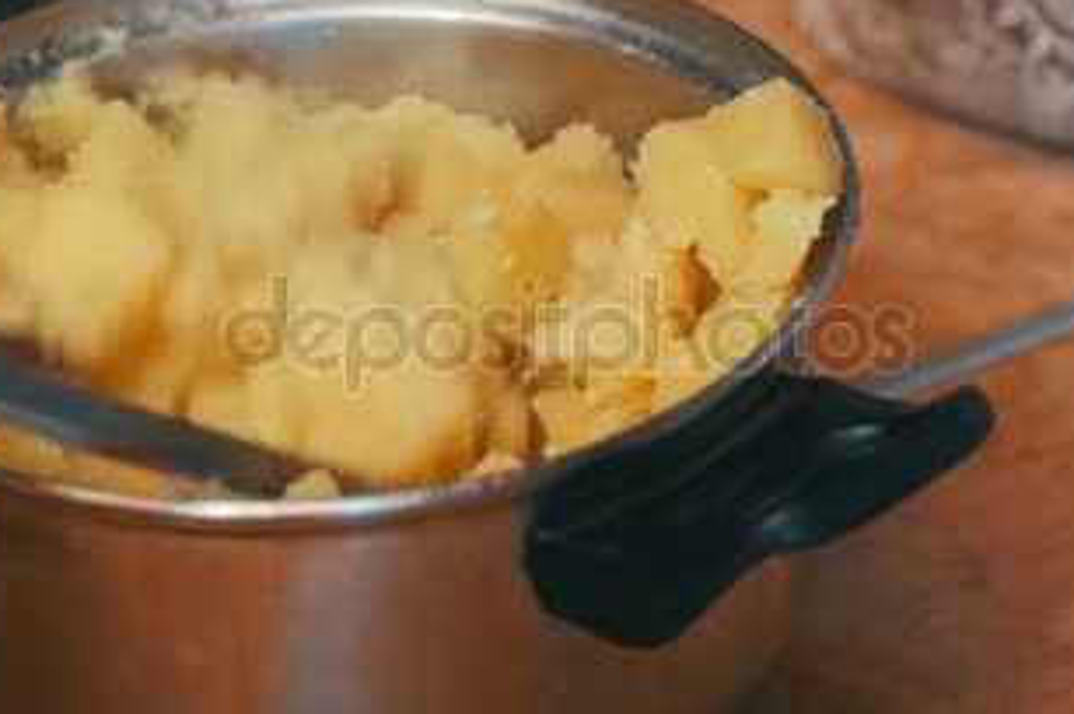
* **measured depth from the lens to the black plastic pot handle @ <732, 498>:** 66.4 cm
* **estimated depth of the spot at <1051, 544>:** 78.7 cm
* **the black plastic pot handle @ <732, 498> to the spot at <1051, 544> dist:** 14.4 cm
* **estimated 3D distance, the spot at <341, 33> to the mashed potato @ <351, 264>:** 8.8 cm
